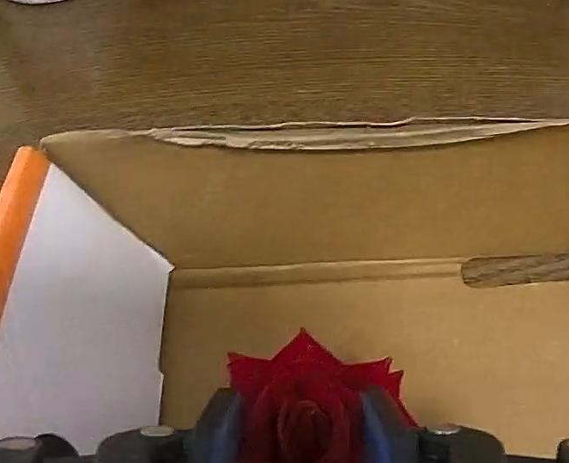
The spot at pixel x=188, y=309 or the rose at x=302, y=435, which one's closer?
rose at x=302, y=435
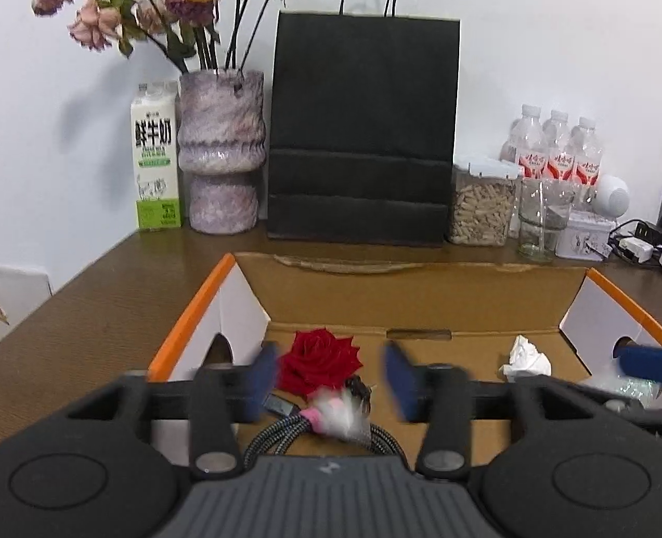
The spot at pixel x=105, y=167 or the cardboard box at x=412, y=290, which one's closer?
cardboard box at x=412, y=290
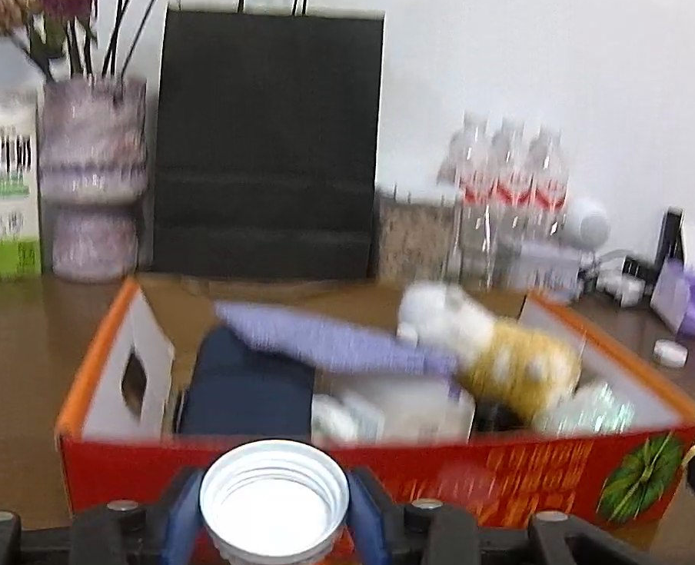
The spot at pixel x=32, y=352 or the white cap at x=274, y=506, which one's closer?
white cap at x=274, y=506
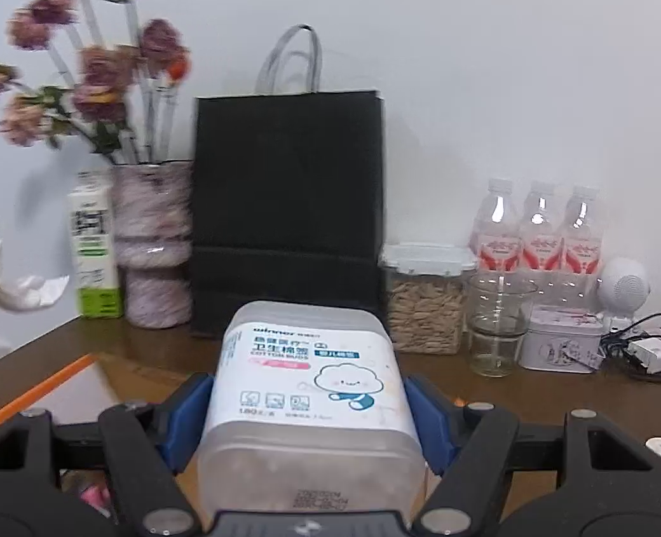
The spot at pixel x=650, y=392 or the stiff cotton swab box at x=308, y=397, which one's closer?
stiff cotton swab box at x=308, y=397
